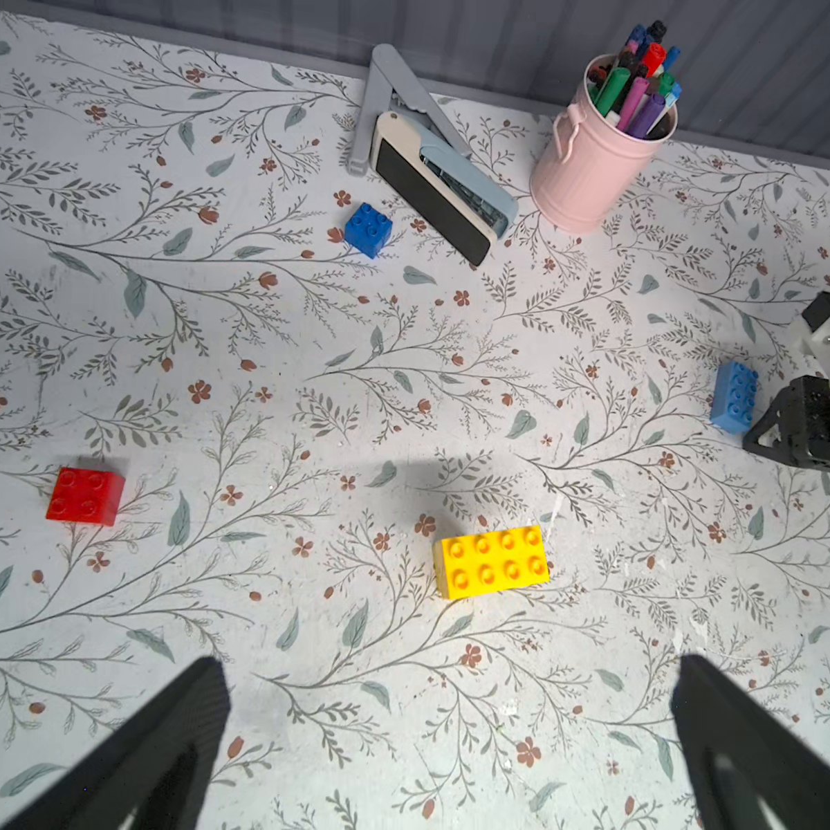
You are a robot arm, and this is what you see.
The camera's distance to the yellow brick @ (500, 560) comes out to 28 cm.
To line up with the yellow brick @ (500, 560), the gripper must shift right.
